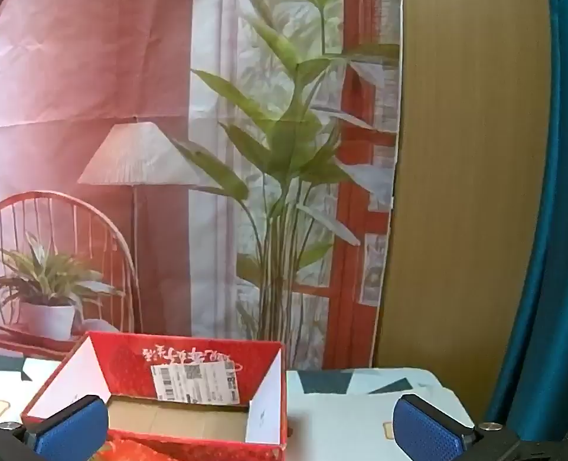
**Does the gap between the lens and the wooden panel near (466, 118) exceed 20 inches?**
yes

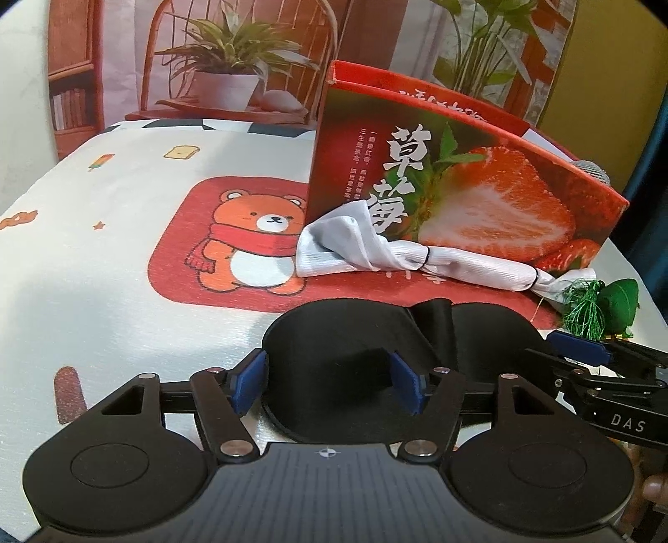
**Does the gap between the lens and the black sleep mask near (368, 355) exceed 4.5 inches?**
yes

